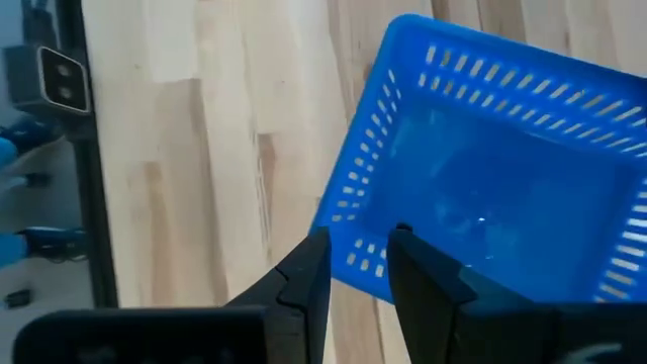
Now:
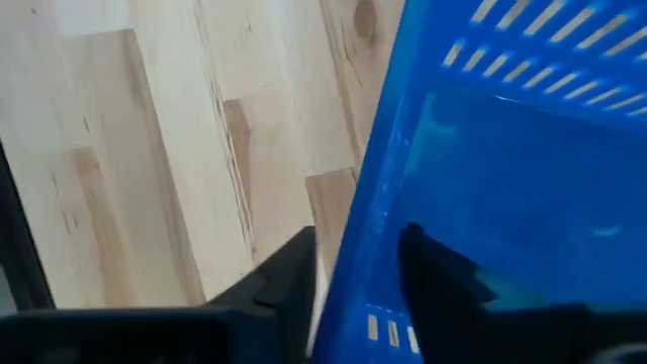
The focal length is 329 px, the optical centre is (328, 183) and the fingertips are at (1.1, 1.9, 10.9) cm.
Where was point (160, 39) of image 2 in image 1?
[217, 86]
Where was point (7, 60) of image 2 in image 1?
[114, 97]
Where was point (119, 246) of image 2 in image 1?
[168, 239]
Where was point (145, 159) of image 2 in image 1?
[195, 172]
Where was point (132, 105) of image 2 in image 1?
[192, 132]
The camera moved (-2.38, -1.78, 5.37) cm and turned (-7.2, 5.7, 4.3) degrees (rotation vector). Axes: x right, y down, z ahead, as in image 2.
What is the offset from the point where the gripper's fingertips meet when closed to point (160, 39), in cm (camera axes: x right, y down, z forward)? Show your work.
Same point in image 1: (217, 86)
Lens distortion: small
Without the rotation = (217, 86) rotated by (7.2, -5.7, -4.3) degrees = (164, 45)
Parallax in y = 45 - 39 = 6 px, too small to triangulate
Depth ≈ 21.2 cm
Right of the camera ≈ -11.0 cm
Down from the camera ≈ -9.4 cm
From the fingertips = (right, down, depth) - fingertips = (-11.0, -9.4, 21.2) - (1.1, 1.9, 10.9) = (-12.1, -11.3, 10.3) cm
If I closed now, would that point be between the fingertips? no
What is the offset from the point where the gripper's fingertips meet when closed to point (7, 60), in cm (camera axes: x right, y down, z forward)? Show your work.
Same point in image 1: (114, 97)
Lens distortion: small
Without the rotation = (114, 97) rotated by (7.2, -5.7, -4.3) degrees = (45, 62)
Parallax in x = 45 - 7 = 38 px
Pixels from centre = 45 - 328 = -283 px
Depth = (focal length × move right - pixels from centre × move ahead) / parallax = (329 × (-2.38) - (-283) × 5.37) / 38 = (-783.02 - (-1519.71)) / 38 = 736.69 / 38 = 19.4 cm
Right of the camera ≈ -19.1 cm
Down from the camera ≈ -7.3 cm
From the fingertips = (right, down, depth) - fingertips = (-19.1, -7.3, 19.4) - (1.1, 1.9, 10.9) = (-20.2, -9.2, 8.5) cm
If I closed now, would that point be between the fingertips? no
